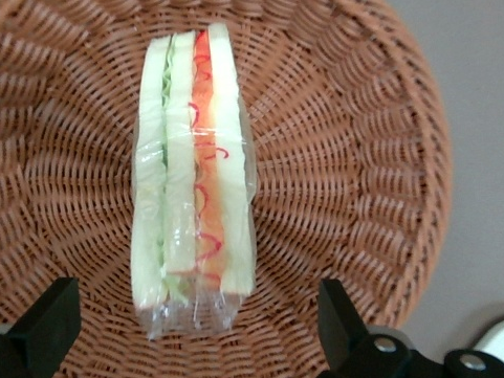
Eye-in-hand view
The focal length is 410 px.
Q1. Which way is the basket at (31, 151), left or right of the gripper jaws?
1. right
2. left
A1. 2

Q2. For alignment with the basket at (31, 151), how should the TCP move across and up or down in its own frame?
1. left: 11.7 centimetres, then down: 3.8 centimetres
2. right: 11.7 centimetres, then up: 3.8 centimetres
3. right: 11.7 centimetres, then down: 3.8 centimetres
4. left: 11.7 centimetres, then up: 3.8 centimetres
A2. 4

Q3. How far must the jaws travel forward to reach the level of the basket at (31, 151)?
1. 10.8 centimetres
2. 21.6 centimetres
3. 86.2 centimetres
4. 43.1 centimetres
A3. 1

